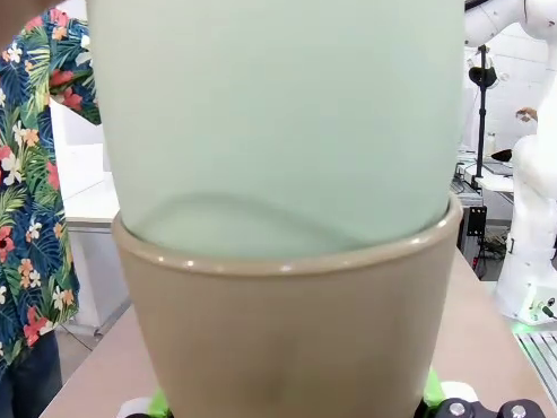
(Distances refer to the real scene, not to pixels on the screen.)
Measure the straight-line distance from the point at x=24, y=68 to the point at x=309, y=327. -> Approximately 24.9 in.
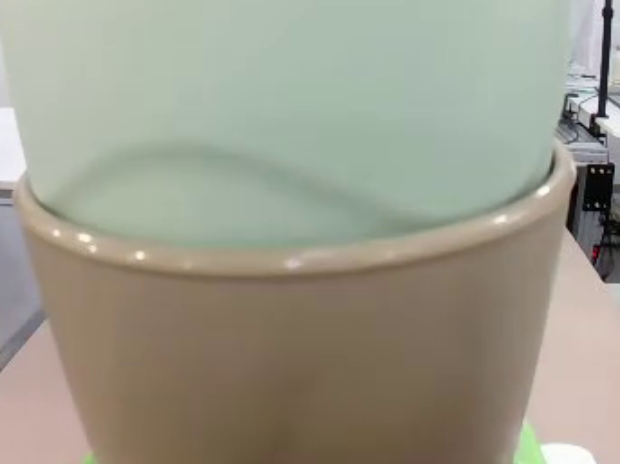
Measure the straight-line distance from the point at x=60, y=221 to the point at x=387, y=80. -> Approximately 1.7 in.
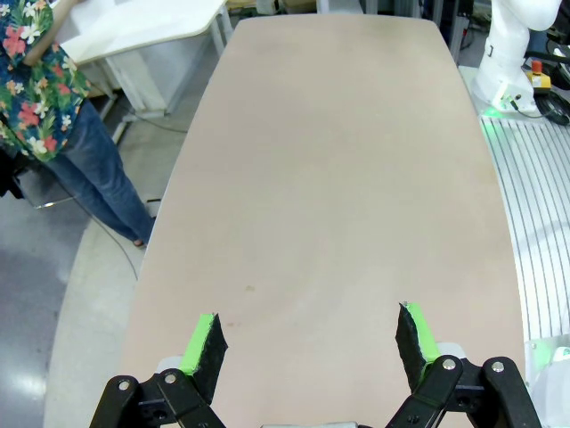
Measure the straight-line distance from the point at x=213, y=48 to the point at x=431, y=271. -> Approximately 110.9 in.
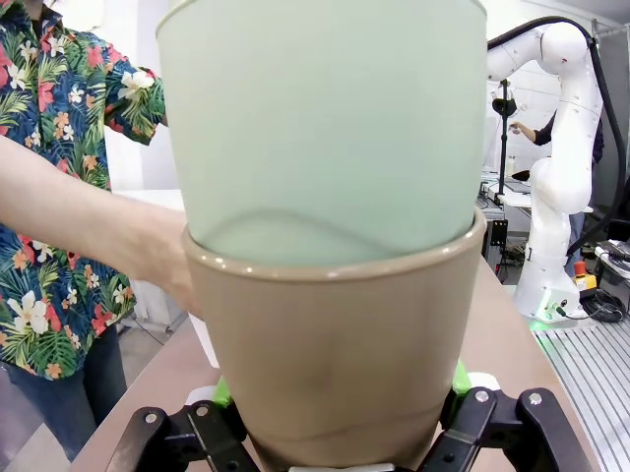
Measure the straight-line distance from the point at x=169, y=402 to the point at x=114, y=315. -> Approximately 12.8 in.
